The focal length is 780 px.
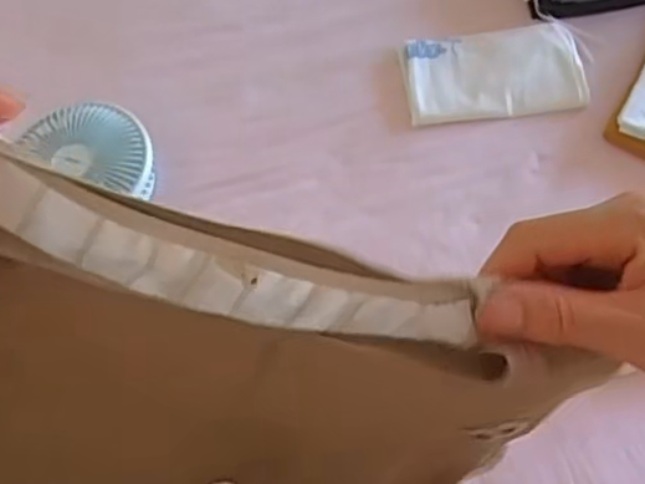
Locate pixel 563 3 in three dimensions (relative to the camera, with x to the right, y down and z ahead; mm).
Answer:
(349, -345, 1080)

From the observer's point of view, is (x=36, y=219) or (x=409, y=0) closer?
(x=36, y=219)

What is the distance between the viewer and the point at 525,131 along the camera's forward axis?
103.7cm

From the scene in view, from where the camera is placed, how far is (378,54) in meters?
1.124

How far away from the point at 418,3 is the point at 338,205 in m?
0.357

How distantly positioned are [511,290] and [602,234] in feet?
0.130

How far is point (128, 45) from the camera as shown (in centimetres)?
120.4

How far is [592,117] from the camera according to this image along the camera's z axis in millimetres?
1023

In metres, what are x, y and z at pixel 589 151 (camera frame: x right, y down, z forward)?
(0.360, -0.122, 1.003)

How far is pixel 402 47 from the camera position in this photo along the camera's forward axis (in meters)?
1.119

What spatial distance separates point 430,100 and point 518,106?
12.2 centimetres

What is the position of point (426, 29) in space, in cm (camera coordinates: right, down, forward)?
(15.5, -31.1, 112.1)

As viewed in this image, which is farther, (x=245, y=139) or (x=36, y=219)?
(x=245, y=139)

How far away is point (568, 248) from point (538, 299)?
0.023 m

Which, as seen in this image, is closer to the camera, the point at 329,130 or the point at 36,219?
the point at 36,219

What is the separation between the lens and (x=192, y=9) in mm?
1223

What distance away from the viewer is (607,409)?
84.9 cm

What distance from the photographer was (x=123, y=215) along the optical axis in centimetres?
25.1

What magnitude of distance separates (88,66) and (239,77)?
0.223m

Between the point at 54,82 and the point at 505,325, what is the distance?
1.040 metres

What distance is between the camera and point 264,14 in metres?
1.195
